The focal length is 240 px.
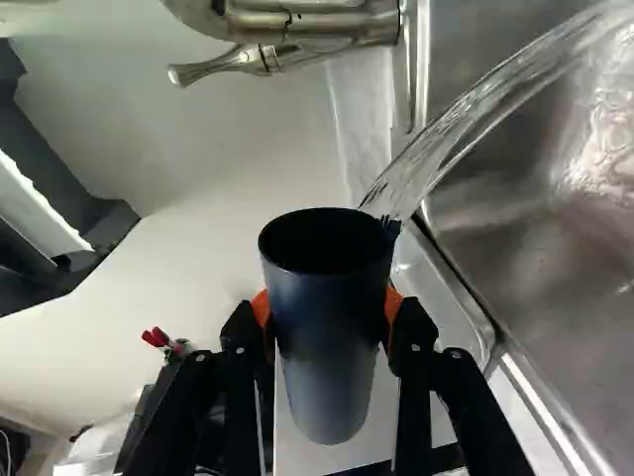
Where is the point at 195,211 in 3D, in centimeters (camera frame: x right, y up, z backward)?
(-27.5, 7.4, -50.0)

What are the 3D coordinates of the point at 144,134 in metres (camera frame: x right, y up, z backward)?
(-0.310, 0.192, -0.400)

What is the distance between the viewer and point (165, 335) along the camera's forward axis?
576 mm

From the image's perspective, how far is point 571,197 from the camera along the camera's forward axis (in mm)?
312

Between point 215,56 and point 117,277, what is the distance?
1.788ft

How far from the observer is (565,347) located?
0.730ft

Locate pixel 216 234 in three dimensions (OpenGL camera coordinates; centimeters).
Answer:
(-24.9, 2.8, -54.0)

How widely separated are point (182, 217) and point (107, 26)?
1.018ft

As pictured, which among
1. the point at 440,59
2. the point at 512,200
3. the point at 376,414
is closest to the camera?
the point at 440,59

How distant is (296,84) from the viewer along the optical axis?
388 mm

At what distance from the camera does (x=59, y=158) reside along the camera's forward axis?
402 millimetres

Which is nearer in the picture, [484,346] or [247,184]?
[484,346]

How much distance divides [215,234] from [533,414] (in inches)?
22.96

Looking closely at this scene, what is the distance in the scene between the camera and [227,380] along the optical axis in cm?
10.8

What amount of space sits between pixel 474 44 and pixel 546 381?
342mm

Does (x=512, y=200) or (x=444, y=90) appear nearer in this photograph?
(x=444, y=90)

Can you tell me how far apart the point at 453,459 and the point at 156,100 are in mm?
698

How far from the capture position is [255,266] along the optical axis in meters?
0.61

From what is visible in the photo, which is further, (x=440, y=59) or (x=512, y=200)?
(x=512, y=200)

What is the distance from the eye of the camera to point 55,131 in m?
0.38

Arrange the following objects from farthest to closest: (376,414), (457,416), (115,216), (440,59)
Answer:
(115,216), (376,414), (440,59), (457,416)

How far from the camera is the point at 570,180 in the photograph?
311mm

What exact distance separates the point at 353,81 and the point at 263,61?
0.16 metres
